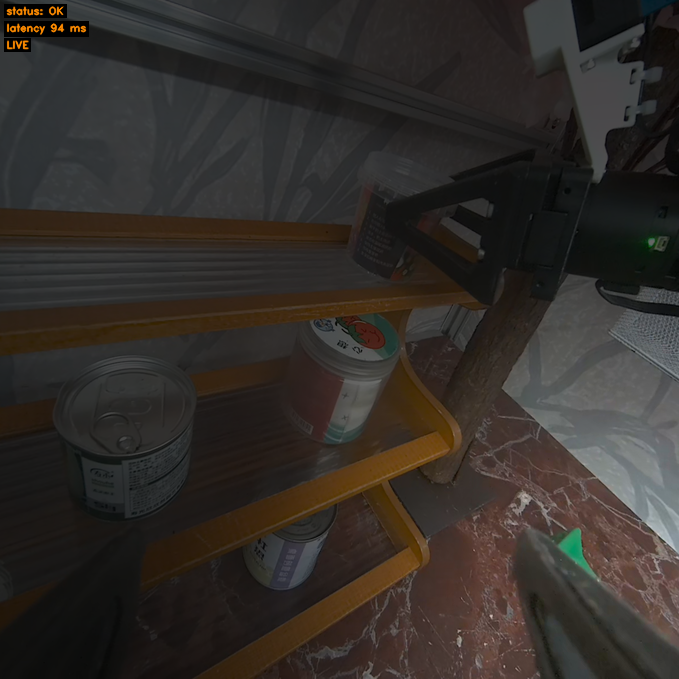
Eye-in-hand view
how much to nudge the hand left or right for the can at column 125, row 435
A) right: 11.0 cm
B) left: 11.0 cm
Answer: B
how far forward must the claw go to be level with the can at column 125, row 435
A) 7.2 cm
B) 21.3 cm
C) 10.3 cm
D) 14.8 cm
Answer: C
